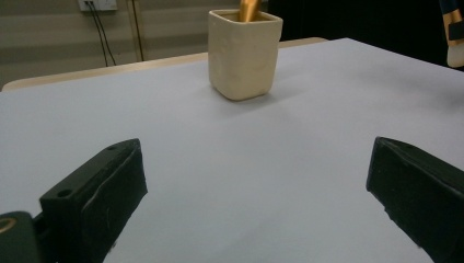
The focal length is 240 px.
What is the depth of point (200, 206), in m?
0.199
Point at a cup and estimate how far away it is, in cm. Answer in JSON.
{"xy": [242, 42], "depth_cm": 29.0}
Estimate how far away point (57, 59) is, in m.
1.191
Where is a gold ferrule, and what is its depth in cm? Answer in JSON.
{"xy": [451, 18], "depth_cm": 32.8}
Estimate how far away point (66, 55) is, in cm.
120.2
